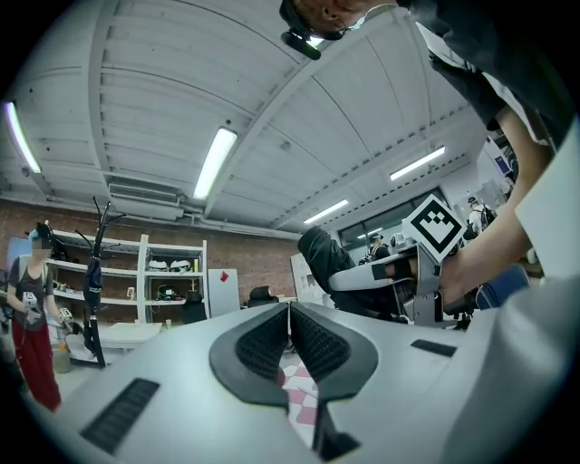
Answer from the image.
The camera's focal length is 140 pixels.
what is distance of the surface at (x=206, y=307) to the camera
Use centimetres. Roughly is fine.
Roughly 184 cm.
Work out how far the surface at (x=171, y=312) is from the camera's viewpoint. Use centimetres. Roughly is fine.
About 179 cm.
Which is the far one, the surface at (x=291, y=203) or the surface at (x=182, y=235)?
It would be the surface at (x=291, y=203).
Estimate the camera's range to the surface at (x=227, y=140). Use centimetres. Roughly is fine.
It's about 118 cm away.
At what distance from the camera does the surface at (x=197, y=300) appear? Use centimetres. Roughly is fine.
Its depth is about 168 cm.
